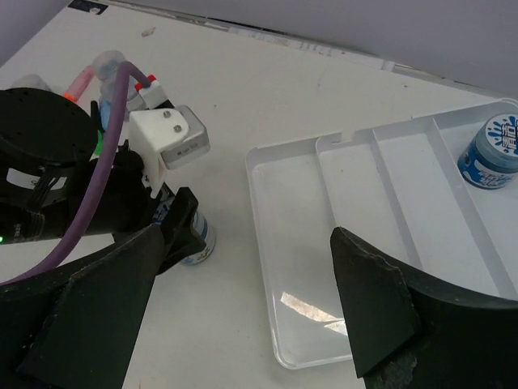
Check: the blue-and-white splash-patterned lid lies to the left of the end effector? Write 1 for yes and 0 for no.
Answer:
0
How much space is there between your fingertips and the white rectangular plastic tray seen at (x=391, y=185)?
Answer:
30.3 cm.
How far ahead of your fingertips is the blue-and-white splash-patterned lid, counting only the way the gripper faces?
Answer:
20.8 cm.
